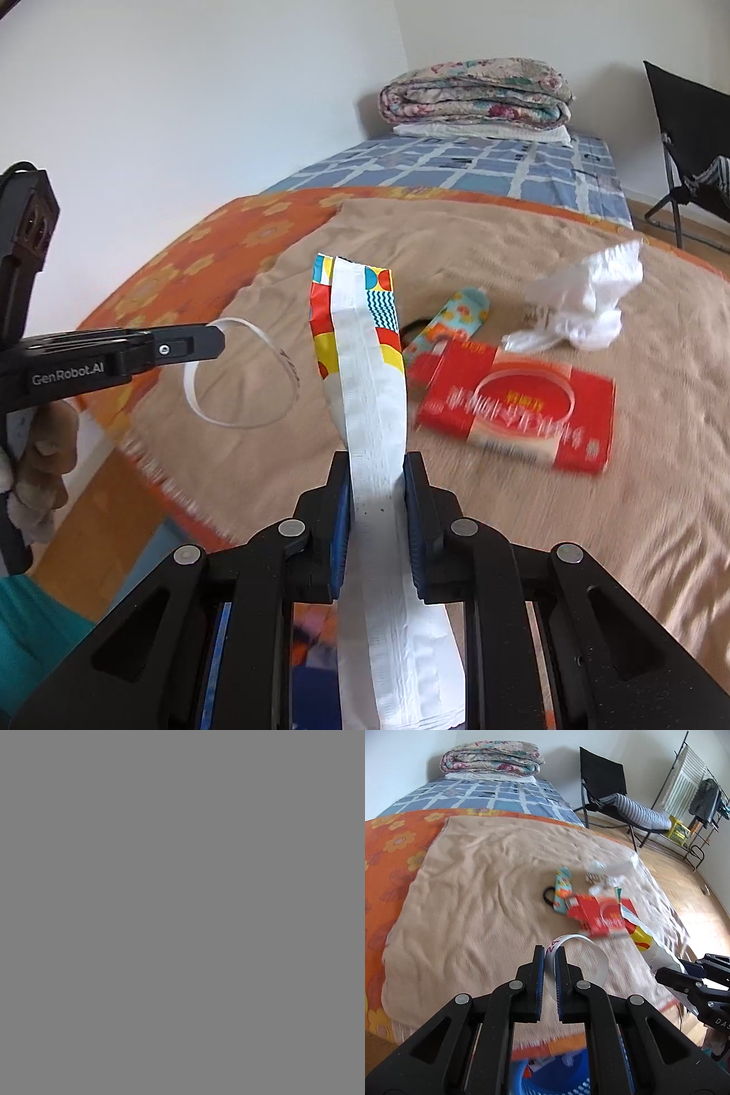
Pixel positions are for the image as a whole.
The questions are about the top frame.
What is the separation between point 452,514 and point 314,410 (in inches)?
7.71

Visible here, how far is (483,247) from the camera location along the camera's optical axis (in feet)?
1.260

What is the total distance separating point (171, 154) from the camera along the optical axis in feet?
2.191

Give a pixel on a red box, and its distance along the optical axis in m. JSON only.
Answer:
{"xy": [519, 409], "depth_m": 0.211}

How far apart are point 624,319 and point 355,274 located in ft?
0.934

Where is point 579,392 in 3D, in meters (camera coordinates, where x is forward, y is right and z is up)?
(0.208, 0.149, -0.019)

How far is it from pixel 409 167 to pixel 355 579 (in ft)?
3.037

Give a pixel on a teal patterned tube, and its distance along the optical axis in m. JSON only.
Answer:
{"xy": [454, 320], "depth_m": 0.293}

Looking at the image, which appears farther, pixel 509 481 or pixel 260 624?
pixel 509 481

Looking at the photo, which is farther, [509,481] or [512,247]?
[512,247]

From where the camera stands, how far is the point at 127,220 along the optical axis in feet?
2.108

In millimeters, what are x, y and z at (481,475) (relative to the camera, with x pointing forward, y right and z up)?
(207, 75, -71)

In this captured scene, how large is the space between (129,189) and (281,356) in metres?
0.715

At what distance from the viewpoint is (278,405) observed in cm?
28.1

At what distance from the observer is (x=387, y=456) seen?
0.111 metres

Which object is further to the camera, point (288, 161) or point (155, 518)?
point (288, 161)

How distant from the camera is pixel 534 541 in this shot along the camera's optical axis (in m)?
0.170

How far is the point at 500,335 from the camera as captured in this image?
285mm

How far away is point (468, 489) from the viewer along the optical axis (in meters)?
0.202
